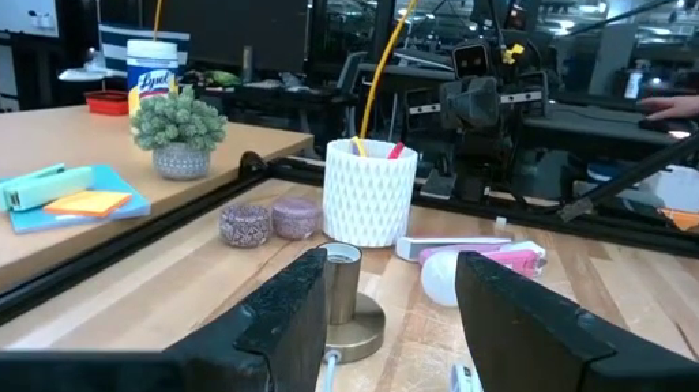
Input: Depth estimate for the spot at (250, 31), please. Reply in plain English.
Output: The camera is separated from the spot at (250, 31) by 129.8 in.
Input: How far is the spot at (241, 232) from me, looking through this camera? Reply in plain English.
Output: From the lens, the spot at (241, 232) is about 20.7 in away.
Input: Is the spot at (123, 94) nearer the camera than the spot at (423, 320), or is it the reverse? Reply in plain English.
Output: In the comparison between the spot at (123, 94) and the spot at (423, 320), the closer to the camera is the spot at (423, 320).
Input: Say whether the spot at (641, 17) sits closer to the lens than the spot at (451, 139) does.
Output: no
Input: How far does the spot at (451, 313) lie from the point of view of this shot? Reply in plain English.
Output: The camera sees the spot at (451, 313) at a depth of 17.7 in.
